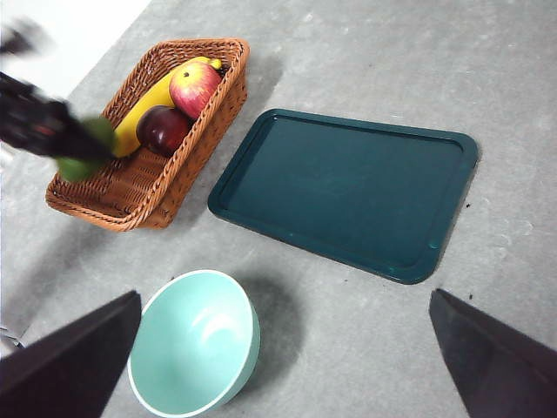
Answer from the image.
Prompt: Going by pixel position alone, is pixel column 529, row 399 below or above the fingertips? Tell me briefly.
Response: Pixel column 529, row 399 appears below the fingertips in the shot.

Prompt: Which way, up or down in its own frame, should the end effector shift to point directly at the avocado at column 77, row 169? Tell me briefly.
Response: It's down in the gripper's frame.

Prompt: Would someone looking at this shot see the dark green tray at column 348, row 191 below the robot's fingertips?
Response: No.

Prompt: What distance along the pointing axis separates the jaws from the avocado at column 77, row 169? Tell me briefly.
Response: 12.7 inches more.

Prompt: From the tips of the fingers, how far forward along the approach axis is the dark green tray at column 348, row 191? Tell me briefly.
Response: 11.1 inches from the fingertips.

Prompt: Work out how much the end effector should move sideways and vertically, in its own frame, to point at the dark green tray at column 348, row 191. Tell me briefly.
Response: Go 2.6 inches right and 2.3 inches down.

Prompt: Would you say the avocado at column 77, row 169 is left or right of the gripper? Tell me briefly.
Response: Hmm, left.

